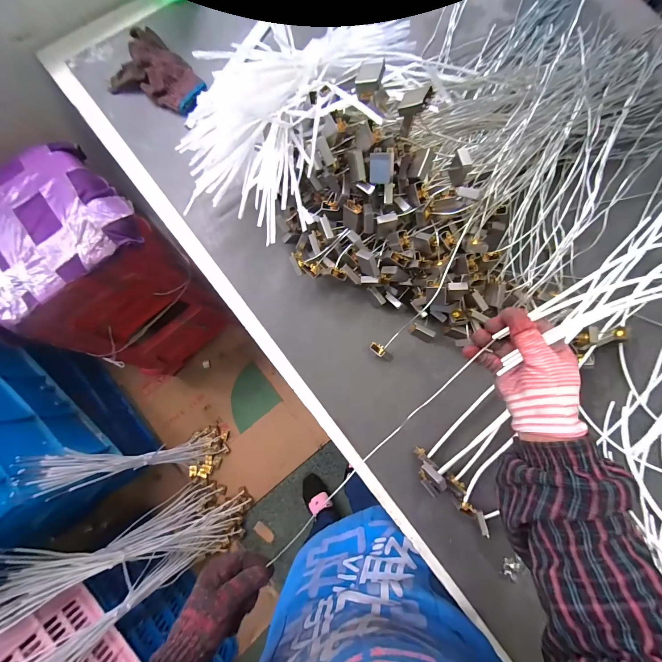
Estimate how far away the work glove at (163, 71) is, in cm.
51.7
